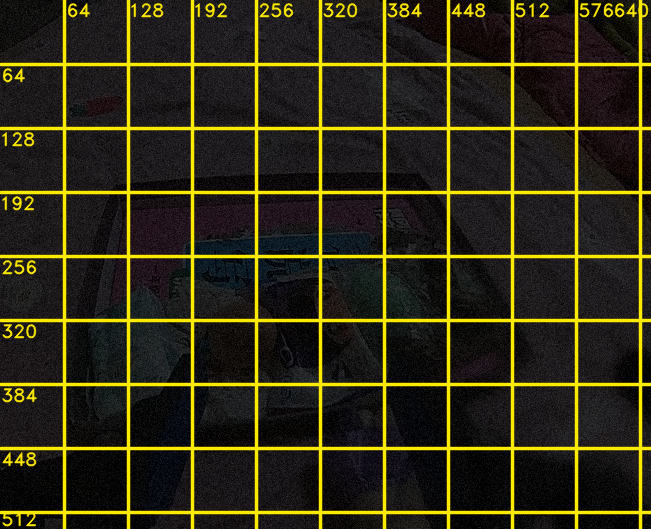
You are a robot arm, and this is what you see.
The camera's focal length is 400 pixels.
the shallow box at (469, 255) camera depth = 33 cm
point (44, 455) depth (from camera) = 17 cm
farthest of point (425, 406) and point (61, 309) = point (61, 309)
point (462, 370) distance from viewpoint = 27 cm
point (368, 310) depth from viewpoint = 24 cm
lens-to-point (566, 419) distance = 26 cm
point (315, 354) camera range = 23 cm
